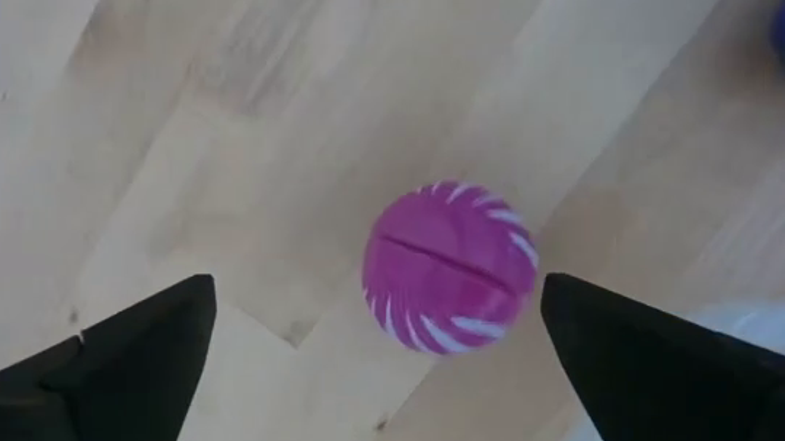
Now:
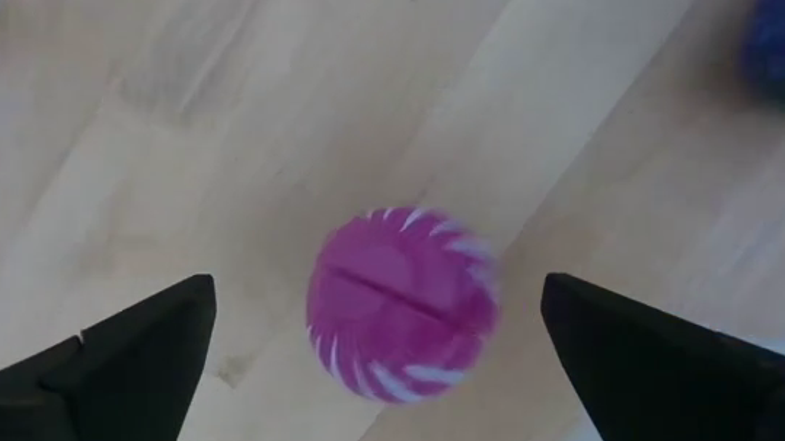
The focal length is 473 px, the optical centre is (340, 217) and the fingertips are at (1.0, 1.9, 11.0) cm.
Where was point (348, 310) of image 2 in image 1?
[401, 271]
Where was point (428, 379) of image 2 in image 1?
[474, 330]
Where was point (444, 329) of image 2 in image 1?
[487, 287]
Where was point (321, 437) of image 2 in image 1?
[373, 391]
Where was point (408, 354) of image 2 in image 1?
[455, 309]
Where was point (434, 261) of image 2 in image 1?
[478, 228]
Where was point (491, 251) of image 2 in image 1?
[528, 224]
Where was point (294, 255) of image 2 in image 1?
[349, 231]
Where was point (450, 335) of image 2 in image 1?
[493, 292]
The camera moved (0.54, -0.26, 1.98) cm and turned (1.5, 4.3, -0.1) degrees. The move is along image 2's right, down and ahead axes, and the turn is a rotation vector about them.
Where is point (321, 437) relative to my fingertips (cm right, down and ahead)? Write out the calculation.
In image 1: (373, 391)
Lens distortion: small
Without the rotation = (373, 391) rotated by (-1.5, -4.3, 0.1) degrees = (337, 405)
Parallax in y = 405 - 437 = -32 px
Pixels from centre = 405 - 217 = 188 px
Depth = (focal length * move down - pixels from centre * move ahead) / parallax = (473 * (-0.26) - 188 * 1.98) / (-32) = (-122.98 - 372.24) / (-32) = -495.22 / (-32) = 15.5 cm
Right of the camera = (x - centre x) * depth / focal length = (321 - 340) * 15.5 / 473 = -0.6 cm
Down from the camera = (y - centre y) * depth / focal length = (437 - 217) * 15.5 / 473 = 7.2 cm
Offset = (right, down, depth) - fingertips = (-0.6, 7.2, 15.5) - (1.0, 1.9, 11.0) = (-1.6, 5.3, 4.5) cm
If I closed now, would that point be between the fingertips? no
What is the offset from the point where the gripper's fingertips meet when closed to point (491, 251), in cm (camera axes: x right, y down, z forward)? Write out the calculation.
In image 1: (528, 224)
Lens distortion: small, but the point shifts too little to triangulate reliably
Estimated depth ≈ 15.4 cm
Right of the camera = (x - centre x) * depth / focal length = (491 - 340) * 15.4 / 473 = 4.9 cm
Down from the camera = (y - centre y) * depth / focal length = (251 - 217) * 15.4 / 473 = 1.1 cm
Offset = (right, down, depth) - fingertips = (4.9, 1.1, 15.4) - (1.0, 1.9, 11.0) = (3.9, -0.8, 4.4) cm
If I closed now, would that point be between the fingertips? no
